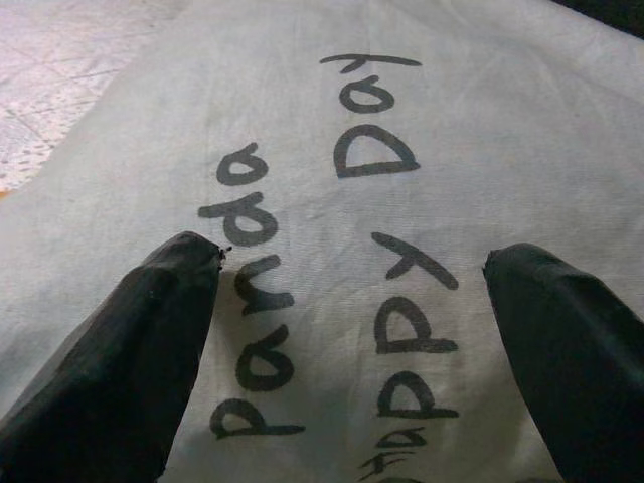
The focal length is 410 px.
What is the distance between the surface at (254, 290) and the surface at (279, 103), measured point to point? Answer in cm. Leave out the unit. 6.8
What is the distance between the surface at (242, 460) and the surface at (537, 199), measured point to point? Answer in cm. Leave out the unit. 11.4
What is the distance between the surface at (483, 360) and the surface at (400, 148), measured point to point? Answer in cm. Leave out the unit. 6.6
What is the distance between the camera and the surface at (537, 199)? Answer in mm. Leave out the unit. 119
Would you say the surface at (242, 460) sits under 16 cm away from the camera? yes
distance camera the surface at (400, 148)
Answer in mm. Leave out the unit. 127
